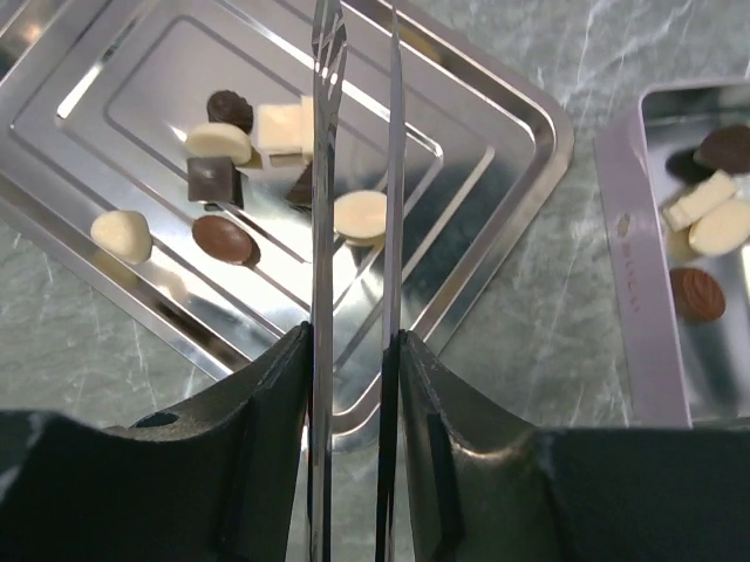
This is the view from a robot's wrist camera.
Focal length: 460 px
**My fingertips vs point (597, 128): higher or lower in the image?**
Lower

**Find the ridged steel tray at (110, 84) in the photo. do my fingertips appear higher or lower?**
Lower

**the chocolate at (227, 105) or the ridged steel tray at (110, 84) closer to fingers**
The chocolate

